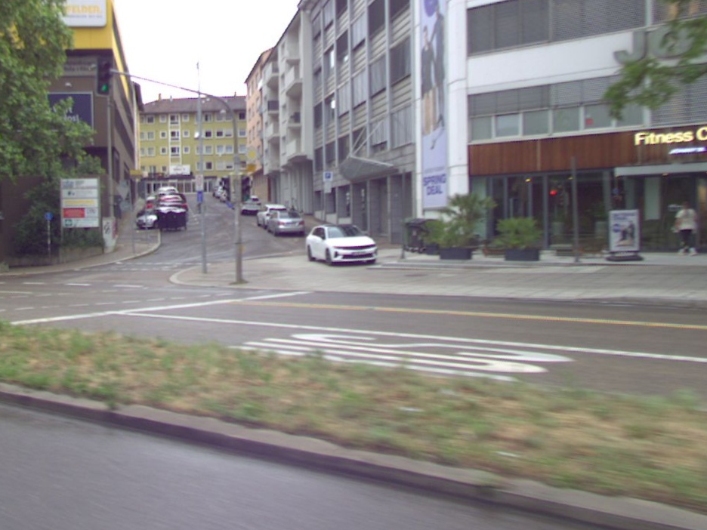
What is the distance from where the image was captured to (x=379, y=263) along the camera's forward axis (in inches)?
1157

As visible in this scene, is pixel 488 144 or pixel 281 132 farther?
pixel 281 132

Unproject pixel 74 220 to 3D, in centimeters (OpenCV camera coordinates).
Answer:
(-1546, -239, 3999)

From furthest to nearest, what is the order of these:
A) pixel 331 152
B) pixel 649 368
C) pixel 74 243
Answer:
pixel 331 152 → pixel 74 243 → pixel 649 368

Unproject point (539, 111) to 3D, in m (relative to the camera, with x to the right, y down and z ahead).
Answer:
(6.72, -5.53, 29.11)

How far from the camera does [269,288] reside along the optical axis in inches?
869

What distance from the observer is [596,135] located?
1104 inches

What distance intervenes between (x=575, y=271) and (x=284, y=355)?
14.8 m

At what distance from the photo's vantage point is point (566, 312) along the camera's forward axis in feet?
48.3

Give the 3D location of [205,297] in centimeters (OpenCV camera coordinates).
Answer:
(-388, 85, 1942)

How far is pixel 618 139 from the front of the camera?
2766 centimetres

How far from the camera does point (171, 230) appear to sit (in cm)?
5201

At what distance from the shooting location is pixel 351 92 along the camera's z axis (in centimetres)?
4674

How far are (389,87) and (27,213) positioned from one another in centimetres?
2102

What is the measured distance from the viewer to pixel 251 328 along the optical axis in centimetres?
1228

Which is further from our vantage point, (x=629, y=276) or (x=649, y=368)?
(x=629, y=276)

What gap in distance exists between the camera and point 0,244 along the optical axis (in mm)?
42196

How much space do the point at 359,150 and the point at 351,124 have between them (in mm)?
2073

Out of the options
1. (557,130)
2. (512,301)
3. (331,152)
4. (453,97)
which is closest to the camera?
(512,301)

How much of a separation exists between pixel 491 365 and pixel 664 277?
12338 mm

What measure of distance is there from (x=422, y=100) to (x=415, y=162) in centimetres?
287

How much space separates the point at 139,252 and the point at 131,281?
1385 cm

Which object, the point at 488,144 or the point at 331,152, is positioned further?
the point at 331,152
